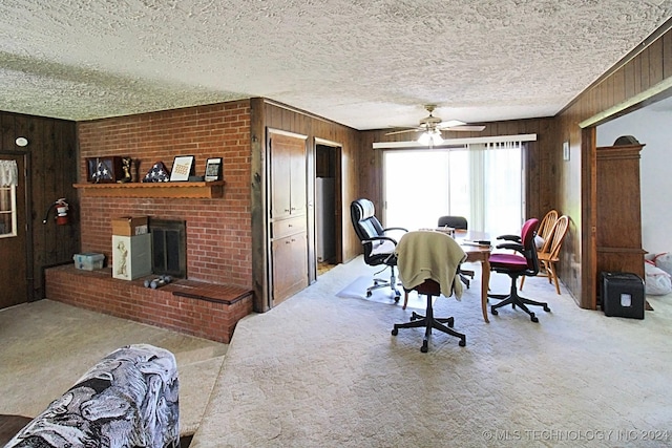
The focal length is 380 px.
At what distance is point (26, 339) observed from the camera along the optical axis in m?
3.73

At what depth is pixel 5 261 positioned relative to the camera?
4.64 m

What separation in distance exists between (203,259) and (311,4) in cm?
320

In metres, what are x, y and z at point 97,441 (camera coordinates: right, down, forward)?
(-0.68, 0.62, 1.08)

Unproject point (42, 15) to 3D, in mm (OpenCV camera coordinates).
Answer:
(-1531, -1090, 1986)

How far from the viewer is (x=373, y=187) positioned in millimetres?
6840

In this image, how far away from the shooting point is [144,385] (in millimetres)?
1386

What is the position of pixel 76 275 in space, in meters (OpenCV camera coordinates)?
(-3.20, 0.63, 4.69)

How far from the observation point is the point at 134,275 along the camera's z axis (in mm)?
4445

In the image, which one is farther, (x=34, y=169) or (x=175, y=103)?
(x=34, y=169)

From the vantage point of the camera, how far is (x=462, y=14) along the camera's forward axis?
2.02 meters

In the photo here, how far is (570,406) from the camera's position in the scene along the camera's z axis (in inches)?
90.5

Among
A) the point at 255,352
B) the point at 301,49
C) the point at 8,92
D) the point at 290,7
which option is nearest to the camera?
the point at 290,7

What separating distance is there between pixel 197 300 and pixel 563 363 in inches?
127

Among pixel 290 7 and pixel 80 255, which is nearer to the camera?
pixel 290 7

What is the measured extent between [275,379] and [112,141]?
158 inches

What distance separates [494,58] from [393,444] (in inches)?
104

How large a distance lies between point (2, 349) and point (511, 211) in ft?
21.1

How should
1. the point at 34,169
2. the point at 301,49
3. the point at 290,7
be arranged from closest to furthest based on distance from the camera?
the point at 290,7, the point at 301,49, the point at 34,169

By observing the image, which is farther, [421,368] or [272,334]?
[272,334]

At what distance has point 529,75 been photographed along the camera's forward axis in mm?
3285

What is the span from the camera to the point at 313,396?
248 centimetres

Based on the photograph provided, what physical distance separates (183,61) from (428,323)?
113 inches
